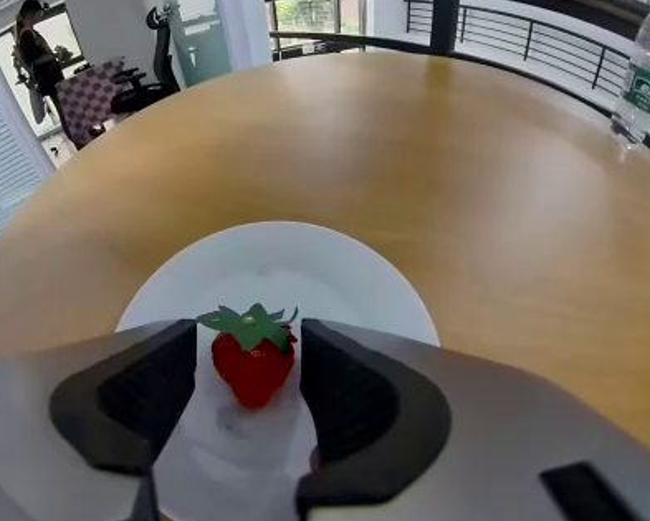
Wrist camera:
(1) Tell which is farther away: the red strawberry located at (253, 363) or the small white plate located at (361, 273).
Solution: The small white plate.
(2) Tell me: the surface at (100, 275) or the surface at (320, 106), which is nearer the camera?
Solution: The surface at (100, 275).
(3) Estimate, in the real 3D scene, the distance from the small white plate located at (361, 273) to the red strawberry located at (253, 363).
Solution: 73 millimetres.
